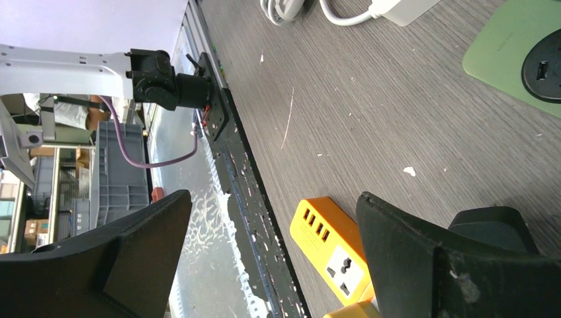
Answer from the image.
**Question:** Please report the left/right offset of the yellow plug at (324, 230) from the gripper. Use a full sentence.
**Answer:** The side-to-side move that centers the gripper on the yellow plug at (324, 230) is 4.7 centimetres right.

**Question:** Which way, and how far, should the hand shift sideways to be centered on the black plug adapter at (542, 62)? Use a full sentence.
**Answer:** The left/right gap between the gripper fingers and the black plug adapter at (542, 62) measures 13.4 centimetres right.

**Question:** Along the approach direction, how far is the yellow plug at (324, 230) past the fingertips? Use a full sentence.
**Answer:** In the pointing direction, the distance still to close between the jaws and the yellow plug at (324, 230) is 3.9 centimetres.

**Question:** Forward distance along the gripper's pointing direction, fingertips to the black plug adapter at (542, 62)? Use a full sentence.
**Answer:** Projected onto the approach axis, the distance from the fingertips to the black plug adapter at (542, 62) comes to 4.5 centimetres.

